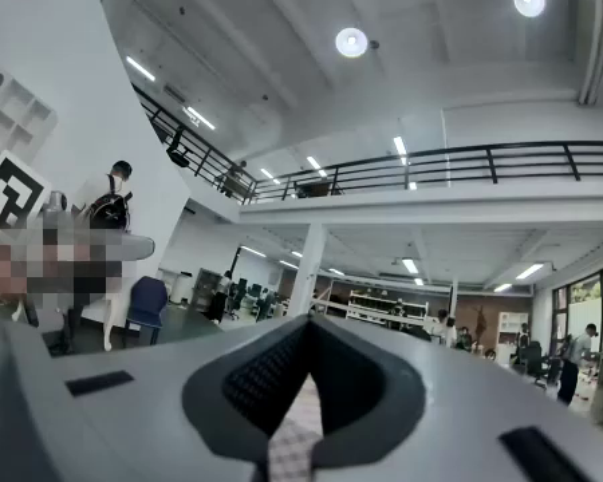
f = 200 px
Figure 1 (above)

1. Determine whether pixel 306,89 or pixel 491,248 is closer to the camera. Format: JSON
{"value": "pixel 491,248"}
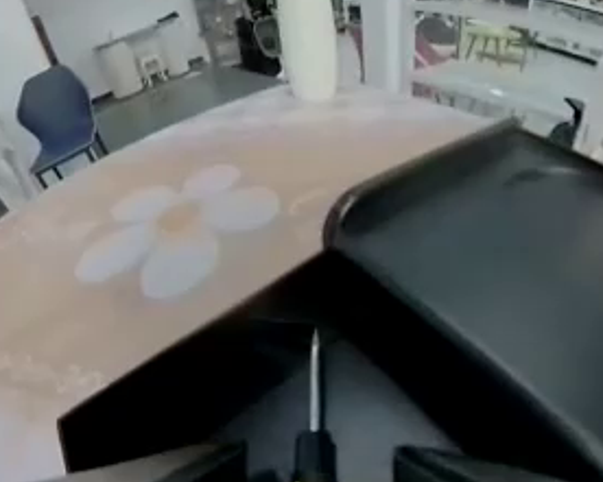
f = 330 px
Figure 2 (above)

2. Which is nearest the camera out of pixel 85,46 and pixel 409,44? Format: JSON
{"value": "pixel 409,44"}
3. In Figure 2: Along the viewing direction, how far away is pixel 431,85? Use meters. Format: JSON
{"value_m": 1.91}
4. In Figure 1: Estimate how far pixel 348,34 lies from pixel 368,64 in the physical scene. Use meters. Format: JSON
{"value_m": 1.79}
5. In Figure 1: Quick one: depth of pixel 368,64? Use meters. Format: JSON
{"value_m": 3.57}
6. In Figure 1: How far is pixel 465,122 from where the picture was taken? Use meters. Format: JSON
{"value_m": 2.54}
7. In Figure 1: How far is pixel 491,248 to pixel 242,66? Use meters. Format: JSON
{"value_m": 7.41}
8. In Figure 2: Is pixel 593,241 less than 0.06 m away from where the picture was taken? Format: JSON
{"value": false}
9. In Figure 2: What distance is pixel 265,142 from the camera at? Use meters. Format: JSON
{"value_m": 0.38}
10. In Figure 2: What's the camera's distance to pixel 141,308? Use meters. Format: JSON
{"value_m": 0.22}
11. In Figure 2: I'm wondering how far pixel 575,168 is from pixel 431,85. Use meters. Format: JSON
{"value_m": 2.11}
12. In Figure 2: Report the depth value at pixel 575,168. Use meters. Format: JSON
{"value_m": 0.14}
